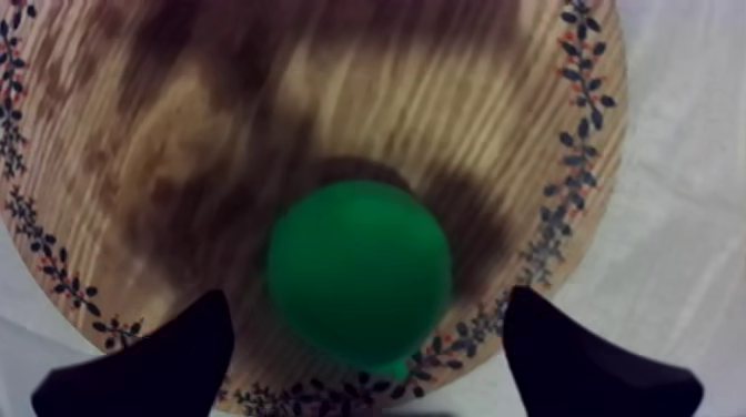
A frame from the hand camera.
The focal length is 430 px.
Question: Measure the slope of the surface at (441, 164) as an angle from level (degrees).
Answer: 3 degrees

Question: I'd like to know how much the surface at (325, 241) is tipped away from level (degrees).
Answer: 26 degrees

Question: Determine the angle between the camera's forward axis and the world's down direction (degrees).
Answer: 16 degrees

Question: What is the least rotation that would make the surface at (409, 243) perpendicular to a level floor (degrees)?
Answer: 60 degrees

